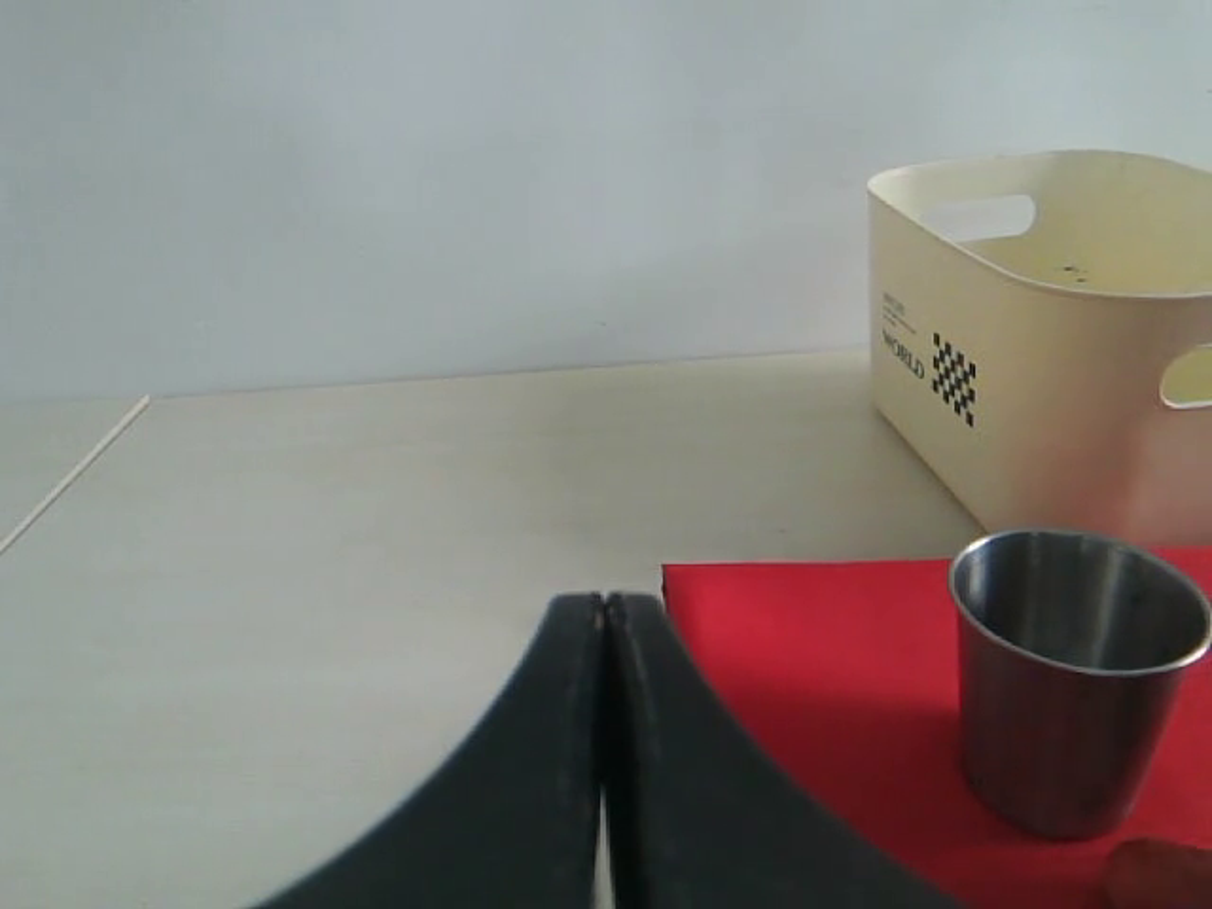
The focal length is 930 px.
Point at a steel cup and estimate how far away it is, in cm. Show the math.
Pixel: (1078, 671)
Opposite edges: (1080, 533), (1080, 839)
Span in pixels = 839 − 533 = 306 px
Actual span ≈ 9.9 cm
Distance = focal length × actual span / span in pixels = 930 × 9.9 / 306 = 30.1 cm
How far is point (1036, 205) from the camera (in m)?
0.574
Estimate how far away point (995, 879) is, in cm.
29.4
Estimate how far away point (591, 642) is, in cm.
10.0
